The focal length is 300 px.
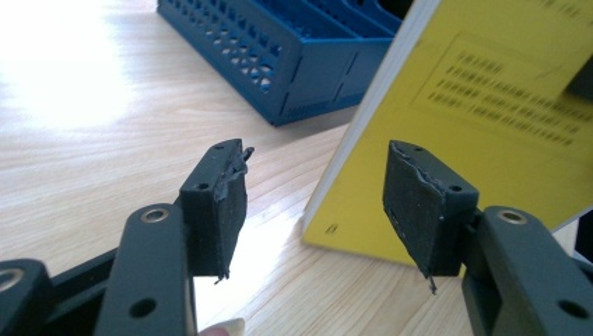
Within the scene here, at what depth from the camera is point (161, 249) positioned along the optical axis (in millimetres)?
63

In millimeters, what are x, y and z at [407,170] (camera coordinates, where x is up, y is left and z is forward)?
(-1, -33, 91)

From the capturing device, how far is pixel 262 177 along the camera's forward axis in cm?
24.7

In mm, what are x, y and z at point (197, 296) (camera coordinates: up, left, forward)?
(-71, 54, 167)

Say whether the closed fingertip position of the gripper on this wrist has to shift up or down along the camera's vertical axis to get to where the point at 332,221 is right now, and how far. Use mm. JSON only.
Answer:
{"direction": "down", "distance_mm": 27}

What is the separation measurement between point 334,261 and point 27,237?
180 millimetres

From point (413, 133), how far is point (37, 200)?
0.707ft

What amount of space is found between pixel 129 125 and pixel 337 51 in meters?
0.189

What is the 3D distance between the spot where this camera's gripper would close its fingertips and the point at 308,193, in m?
0.137

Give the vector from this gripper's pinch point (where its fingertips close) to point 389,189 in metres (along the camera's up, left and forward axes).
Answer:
(0.000, -0.023, -0.007)

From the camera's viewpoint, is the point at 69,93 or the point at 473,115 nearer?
the point at 473,115

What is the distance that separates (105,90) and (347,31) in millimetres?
240

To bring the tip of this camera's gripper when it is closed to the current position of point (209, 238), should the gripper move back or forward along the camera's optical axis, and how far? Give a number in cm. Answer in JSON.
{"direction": "back", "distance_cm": 3.4}

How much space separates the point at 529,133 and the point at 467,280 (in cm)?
11.7

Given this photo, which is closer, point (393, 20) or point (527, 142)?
point (527, 142)

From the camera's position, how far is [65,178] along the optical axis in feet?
0.626

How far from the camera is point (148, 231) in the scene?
0.069 m

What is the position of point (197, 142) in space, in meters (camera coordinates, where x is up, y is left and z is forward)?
(0.022, 0.082, 0.252)

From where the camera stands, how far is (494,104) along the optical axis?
14.3 cm

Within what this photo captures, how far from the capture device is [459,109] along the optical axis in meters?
0.146

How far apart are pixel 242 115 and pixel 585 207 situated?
26.5cm

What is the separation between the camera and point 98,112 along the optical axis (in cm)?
23.9

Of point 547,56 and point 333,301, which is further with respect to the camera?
point 333,301

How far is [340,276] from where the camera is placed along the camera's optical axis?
20.5 centimetres

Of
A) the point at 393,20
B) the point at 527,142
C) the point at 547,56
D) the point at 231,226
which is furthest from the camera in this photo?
the point at 393,20

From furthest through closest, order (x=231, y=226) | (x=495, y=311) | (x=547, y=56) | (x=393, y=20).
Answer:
(x=393, y=20)
(x=547, y=56)
(x=231, y=226)
(x=495, y=311)

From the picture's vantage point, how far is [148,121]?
0.251 meters
